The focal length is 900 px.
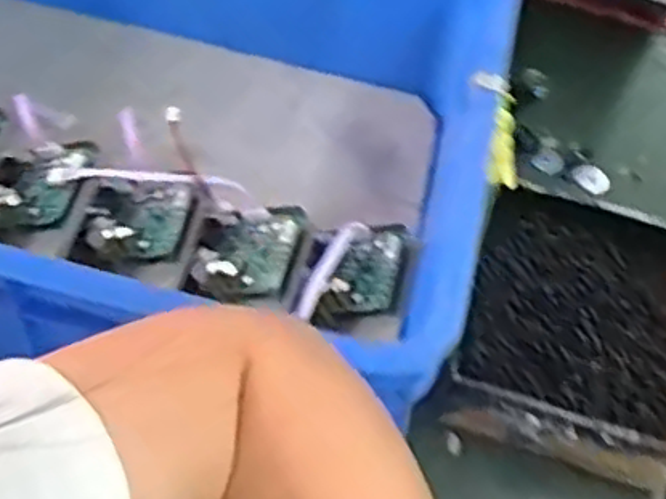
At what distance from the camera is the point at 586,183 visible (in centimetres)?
81.6

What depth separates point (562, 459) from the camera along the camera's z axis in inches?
25.06

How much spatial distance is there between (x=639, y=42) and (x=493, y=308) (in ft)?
1.370

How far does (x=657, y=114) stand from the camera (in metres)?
0.873

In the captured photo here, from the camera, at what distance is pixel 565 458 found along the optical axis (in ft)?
2.089

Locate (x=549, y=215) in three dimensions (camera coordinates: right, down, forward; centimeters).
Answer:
(17.3, -2.7, 72.0)

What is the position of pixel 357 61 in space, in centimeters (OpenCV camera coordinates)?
(2.3, -17.6, 84.1)

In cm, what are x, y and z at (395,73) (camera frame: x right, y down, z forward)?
(5.8, -16.3, 82.9)

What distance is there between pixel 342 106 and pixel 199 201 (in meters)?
0.257

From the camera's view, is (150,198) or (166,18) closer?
(150,198)

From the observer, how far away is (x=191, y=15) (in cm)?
87.5

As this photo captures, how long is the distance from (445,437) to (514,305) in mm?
109

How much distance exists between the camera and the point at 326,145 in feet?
2.627

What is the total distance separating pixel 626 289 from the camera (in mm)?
695

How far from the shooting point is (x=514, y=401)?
0.621m

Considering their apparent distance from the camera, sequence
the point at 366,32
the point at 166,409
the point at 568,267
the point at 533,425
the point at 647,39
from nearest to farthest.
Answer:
the point at 166,409
the point at 533,425
the point at 568,267
the point at 366,32
the point at 647,39

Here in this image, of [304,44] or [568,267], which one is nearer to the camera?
[568,267]

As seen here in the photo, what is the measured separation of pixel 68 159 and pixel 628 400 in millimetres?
434

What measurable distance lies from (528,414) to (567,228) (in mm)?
167

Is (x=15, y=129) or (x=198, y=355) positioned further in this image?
(x=15, y=129)

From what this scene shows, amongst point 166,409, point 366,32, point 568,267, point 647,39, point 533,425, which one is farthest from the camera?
point 647,39

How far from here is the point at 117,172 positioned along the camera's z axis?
652 mm

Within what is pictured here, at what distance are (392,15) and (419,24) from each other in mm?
26
